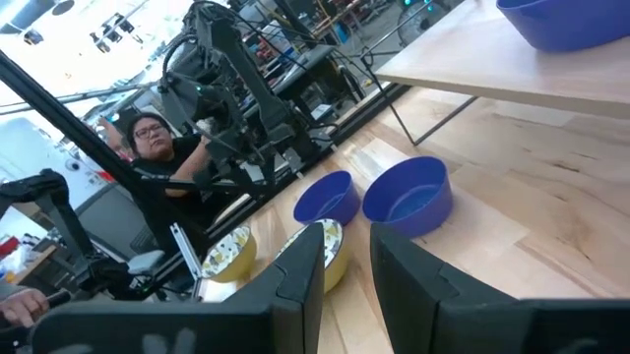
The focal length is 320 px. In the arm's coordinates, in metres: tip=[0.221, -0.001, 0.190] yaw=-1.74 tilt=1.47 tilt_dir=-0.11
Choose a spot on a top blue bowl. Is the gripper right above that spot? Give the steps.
Top blue bowl: at (561, 25)
Spot straight below the gripper: below the picture
Gap right in the picture: about 0.151 m
Gap up in the picture: about 0.127 m
Picture right, in the arm's axes = (cos(yaw), sin(yaw)) = (cos(-1.74), sin(-1.74)) = (-0.168, -0.986)
Picture up, in the arm's axes = (-sin(yaw), cos(yaw)) = (0.986, -0.168)
Move = gap right * picture right + gap up * picture up = 0.151 * (-0.168, -0.986) + 0.127 * (0.986, -0.168) = (0.100, -0.170) m
New position = tip + move = (0.221, -0.001) + (0.100, -0.170) = (0.321, -0.171) m
Length of the move = sqrt(0.100^2 + (-0.170)^2) = 0.197 m
Lined up (within 0.02 m)? 0.197 >= 0.02, so no
